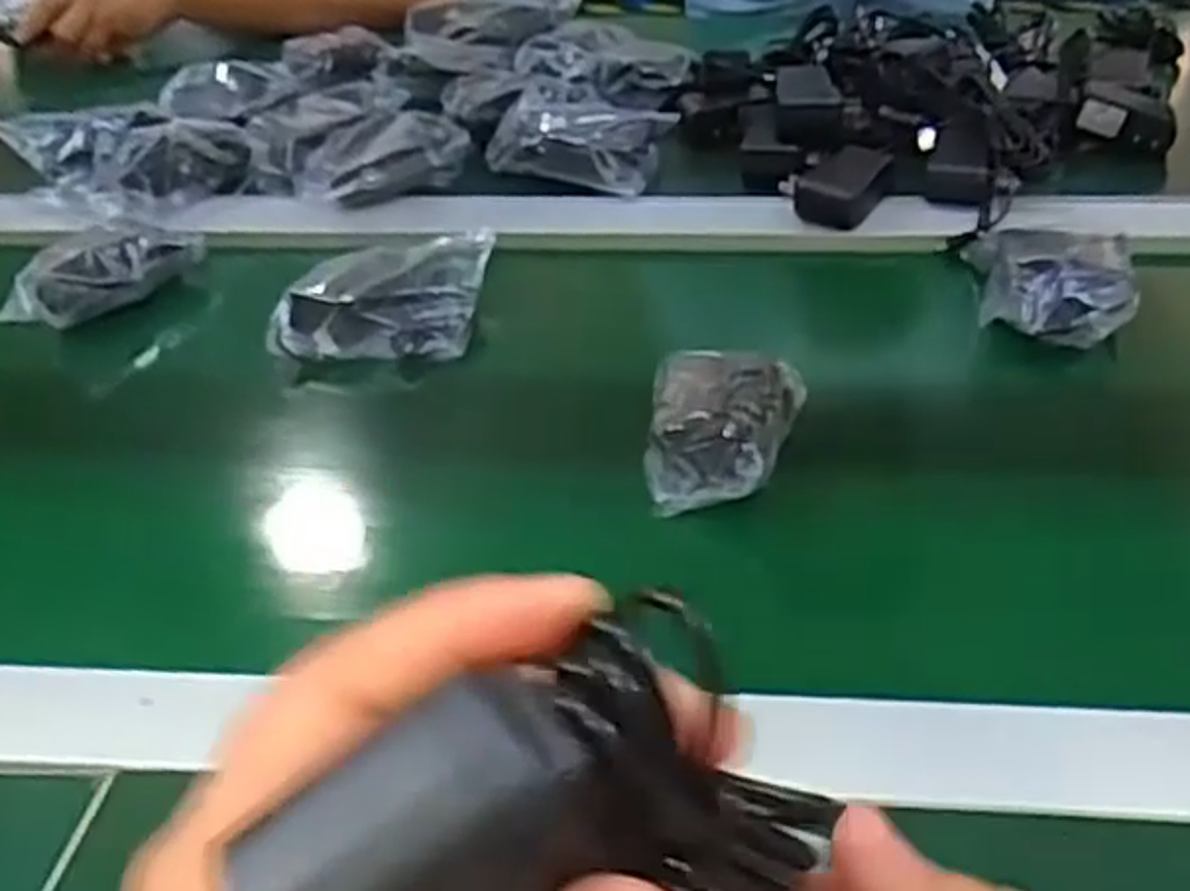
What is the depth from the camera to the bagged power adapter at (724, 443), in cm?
61.3
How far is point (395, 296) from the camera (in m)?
0.73
